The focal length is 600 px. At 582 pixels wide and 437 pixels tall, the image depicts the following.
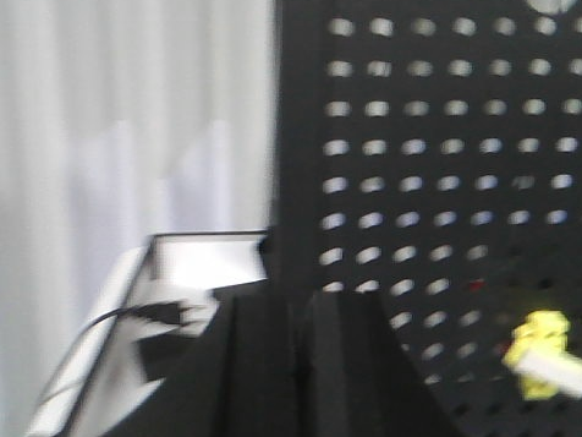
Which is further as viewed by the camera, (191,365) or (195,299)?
(195,299)

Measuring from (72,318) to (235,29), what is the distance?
1.860 ft

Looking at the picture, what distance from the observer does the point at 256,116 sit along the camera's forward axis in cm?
100.6

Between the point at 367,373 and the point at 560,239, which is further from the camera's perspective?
the point at 560,239

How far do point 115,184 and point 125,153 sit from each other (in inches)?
2.19

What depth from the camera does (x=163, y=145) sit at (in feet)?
3.298

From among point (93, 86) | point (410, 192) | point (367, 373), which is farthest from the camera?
point (93, 86)

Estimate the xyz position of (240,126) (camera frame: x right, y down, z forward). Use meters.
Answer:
(-0.086, -0.155, 1.008)

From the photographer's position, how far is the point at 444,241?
10.35 inches

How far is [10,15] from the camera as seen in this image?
3.017 feet

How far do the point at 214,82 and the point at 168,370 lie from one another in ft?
1.867

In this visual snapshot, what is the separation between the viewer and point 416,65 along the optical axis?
0.783ft

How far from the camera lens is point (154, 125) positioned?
3.262 feet

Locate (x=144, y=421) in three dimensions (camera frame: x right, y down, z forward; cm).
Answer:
(-1.8, 2.5, 7.6)

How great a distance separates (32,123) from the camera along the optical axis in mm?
969

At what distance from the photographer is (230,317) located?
0.341 ft

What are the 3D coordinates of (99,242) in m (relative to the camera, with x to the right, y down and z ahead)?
(-0.327, 0.041, 1.041)

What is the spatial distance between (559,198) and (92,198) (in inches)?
34.75

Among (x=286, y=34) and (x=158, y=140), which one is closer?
(x=286, y=34)

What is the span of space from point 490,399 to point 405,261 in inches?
3.24

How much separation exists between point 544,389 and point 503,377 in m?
0.018

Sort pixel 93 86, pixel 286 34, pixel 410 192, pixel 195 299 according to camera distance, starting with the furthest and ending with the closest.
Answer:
pixel 93 86 > pixel 195 299 > pixel 410 192 > pixel 286 34

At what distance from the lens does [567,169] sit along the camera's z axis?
25.2 cm
